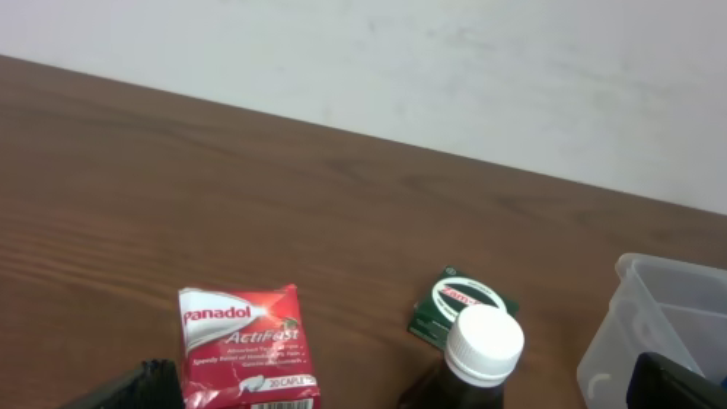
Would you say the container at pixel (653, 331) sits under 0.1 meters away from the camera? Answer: No.
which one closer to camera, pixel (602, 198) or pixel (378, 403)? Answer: Of pixel (602, 198) and pixel (378, 403), nearest the camera position is pixel (378, 403).
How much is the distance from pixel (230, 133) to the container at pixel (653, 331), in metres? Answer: Measured in 3D, the distance from pixel (230, 133) to the container at pixel (653, 331) is 0.454 meters.
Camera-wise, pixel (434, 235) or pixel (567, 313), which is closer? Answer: In the comparison between pixel (434, 235) and pixel (567, 313), the closer to the camera is pixel (567, 313).
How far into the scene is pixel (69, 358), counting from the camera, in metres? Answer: Pixel (69, 358) sits 0.273 meters from the camera.
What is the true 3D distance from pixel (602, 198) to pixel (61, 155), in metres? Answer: The Euclidean distance from pixel (602, 198) to pixel (61, 155) measures 0.607 meters.
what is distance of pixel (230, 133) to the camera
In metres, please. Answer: The camera sees pixel (230, 133) at a depth of 0.545 meters.
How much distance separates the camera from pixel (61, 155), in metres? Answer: Pixel (61, 155) is at a depth of 0.446 meters.
